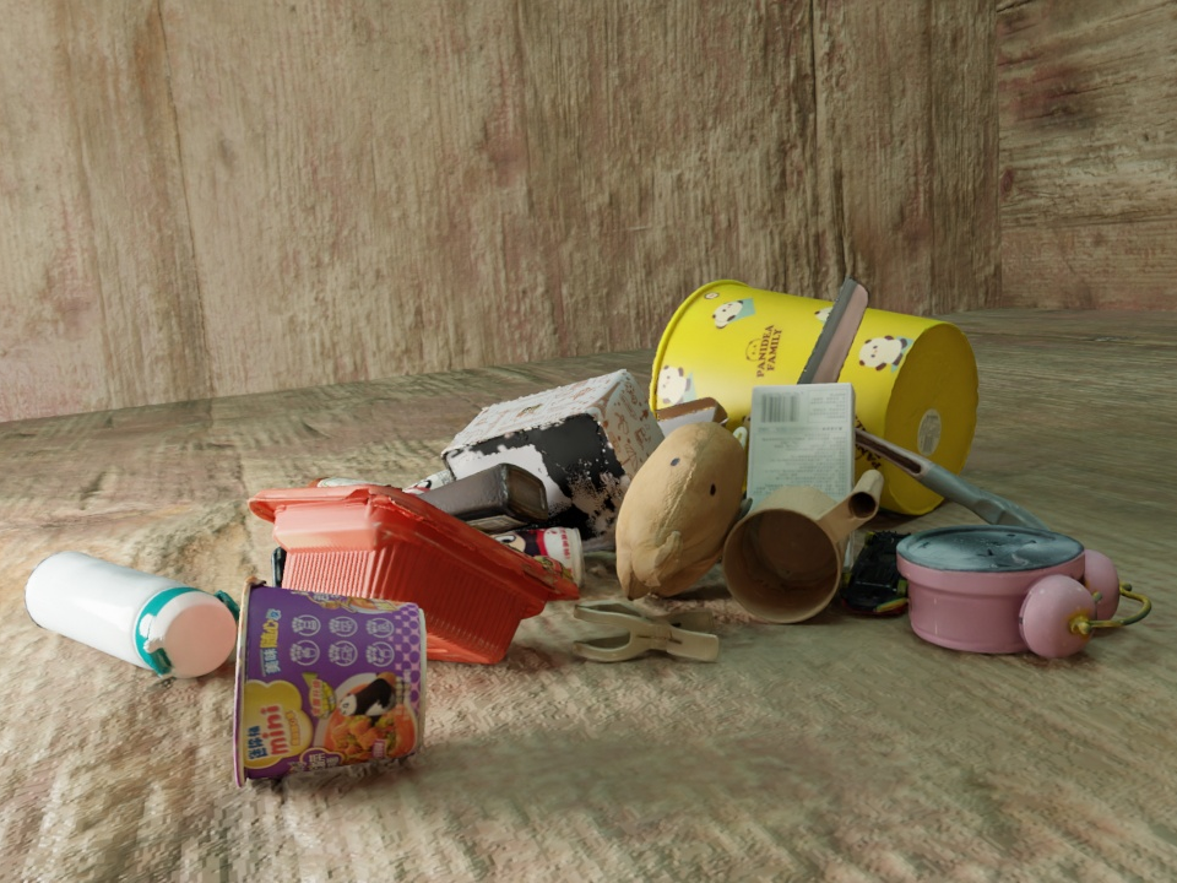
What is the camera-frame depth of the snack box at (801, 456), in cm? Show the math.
Edges: (836, 382), (836, 502)
Real size parallel to the image plane ≈ 9.9 cm
Size in pixels = 502 − 382 = 120 px
Focal length ≈ 1130 px
Distance from the camera = focal length × real size / size in pixels = 1130 × 9.9 / 120 = 93.2 cm
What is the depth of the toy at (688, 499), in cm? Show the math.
Edges: (716, 422), (636, 599)
Real size parallel to the image plane ≈ 13.8 cm
Size in pixels = √((716 − 636)² + (599 − 422)²) = 194 px
Distance from the camera = focal length × real size / size in pixels = 1130 × 13.8 / 194 = 80.4 cm
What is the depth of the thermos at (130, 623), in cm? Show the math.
Edges: (25, 586), (235, 646)
Real size parallel to the image plane ≈ 16.4 cm
Size in pixels = √((235 − 25)² + (646 − 586)²) = 218 px
Distance from the camera = focal length × real size / size in pixels = 1130 × 16.4 / 218 = 85.0 cm
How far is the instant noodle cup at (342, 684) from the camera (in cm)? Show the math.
Edges: (278, 586), (278, 779)
Real size parallel to the image plane ≈ 10.6 cm
Size in pixels = 779 − 586 = 193 px
Distance from the camera = focal length × real size / size in pixels = 1130 × 10.6 / 193 = 62.1 cm
